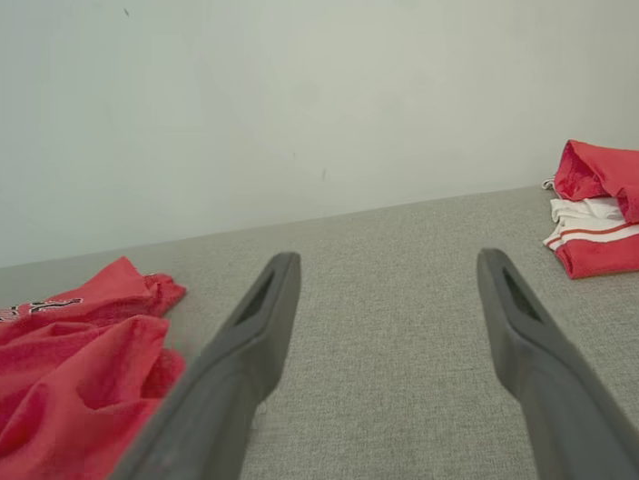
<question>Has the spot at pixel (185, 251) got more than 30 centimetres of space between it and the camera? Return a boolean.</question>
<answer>True</answer>
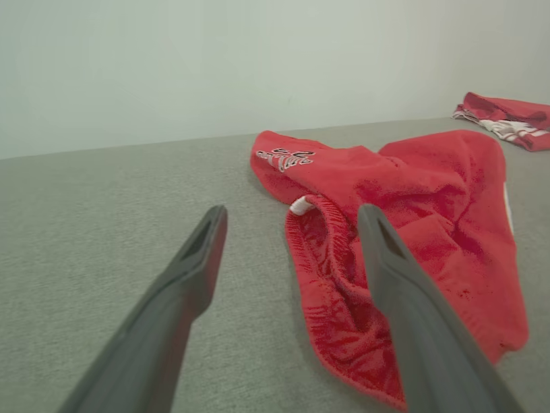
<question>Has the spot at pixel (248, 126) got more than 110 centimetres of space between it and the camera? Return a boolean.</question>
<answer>False</answer>
